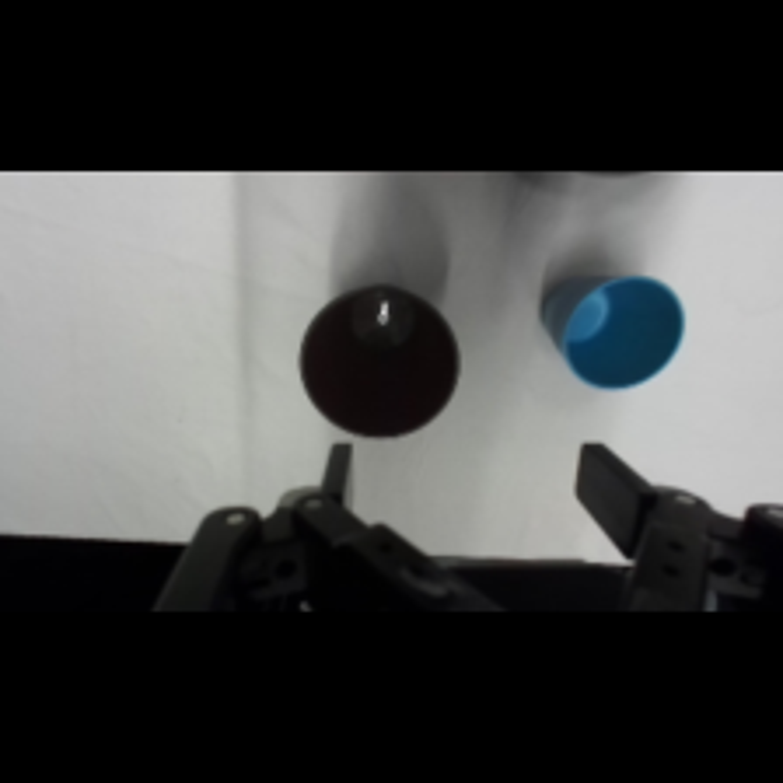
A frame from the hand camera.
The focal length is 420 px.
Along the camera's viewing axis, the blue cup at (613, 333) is 13.7 inches out.
